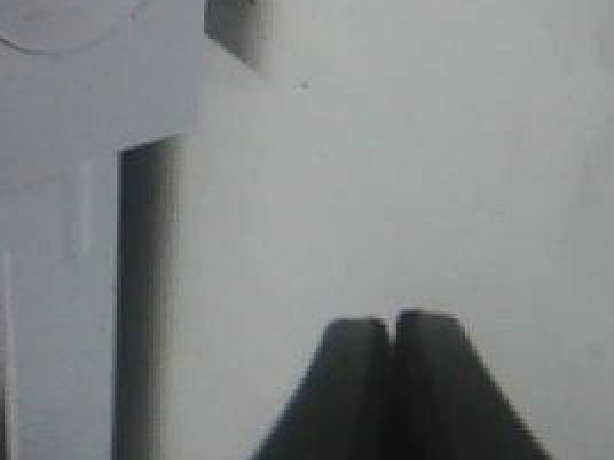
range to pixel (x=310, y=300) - 0.261 metres.
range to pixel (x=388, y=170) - 0.219 metres.
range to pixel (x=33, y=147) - 0.225 metres.
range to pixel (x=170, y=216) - 0.311 metres.
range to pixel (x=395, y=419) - 0.103 metres.
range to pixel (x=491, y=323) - 0.207 metres.
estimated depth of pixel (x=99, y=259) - 0.262 metres.
